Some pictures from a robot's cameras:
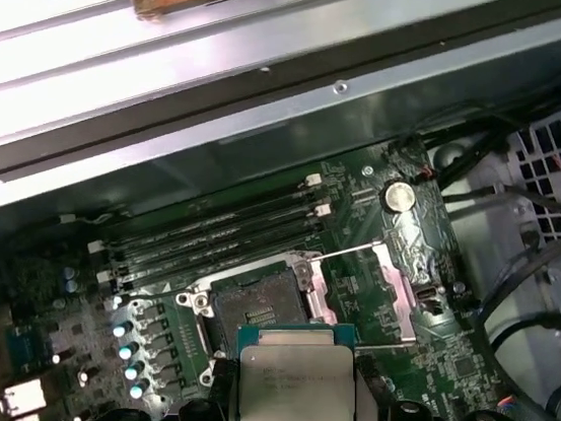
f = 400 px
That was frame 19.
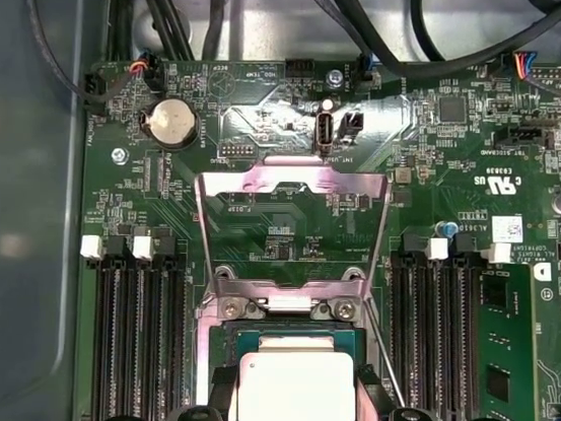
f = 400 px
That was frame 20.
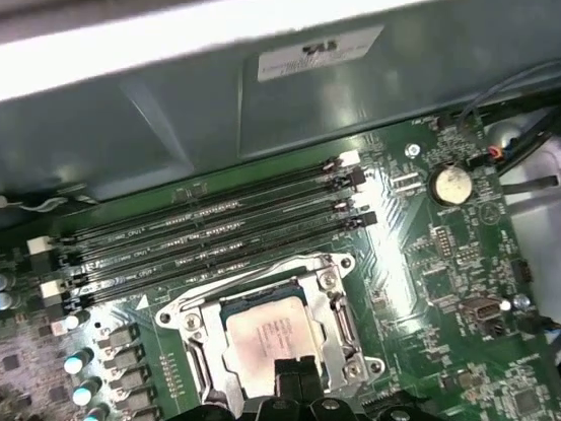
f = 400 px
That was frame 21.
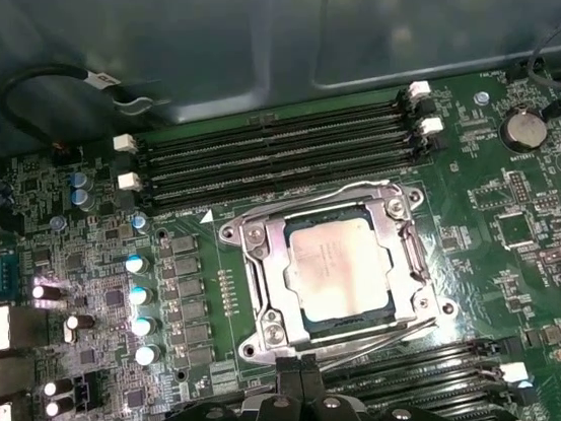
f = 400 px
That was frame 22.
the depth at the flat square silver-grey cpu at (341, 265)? 18.5 cm
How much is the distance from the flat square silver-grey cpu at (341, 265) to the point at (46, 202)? 14.9 cm
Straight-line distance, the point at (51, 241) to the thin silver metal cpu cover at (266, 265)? 10.6 cm
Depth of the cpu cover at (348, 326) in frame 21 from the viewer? 20.0 cm
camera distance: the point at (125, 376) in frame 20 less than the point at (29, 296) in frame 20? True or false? false
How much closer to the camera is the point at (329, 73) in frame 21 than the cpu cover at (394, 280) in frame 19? 11.0 cm
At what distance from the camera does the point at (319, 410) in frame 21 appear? 10.9 cm
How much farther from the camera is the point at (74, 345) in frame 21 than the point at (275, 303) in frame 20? 2.6 cm
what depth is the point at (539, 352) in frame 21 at 21.8 cm
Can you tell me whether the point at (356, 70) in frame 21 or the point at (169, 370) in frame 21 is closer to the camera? the point at (356, 70) in frame 21
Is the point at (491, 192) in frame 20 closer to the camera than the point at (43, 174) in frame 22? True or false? true
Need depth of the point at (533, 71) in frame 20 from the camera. 18.2 cm
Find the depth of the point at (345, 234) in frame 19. 27.6 cm
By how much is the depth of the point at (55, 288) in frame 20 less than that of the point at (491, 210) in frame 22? 4.4 cm
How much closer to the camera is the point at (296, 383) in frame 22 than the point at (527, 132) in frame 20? 3.9 cm
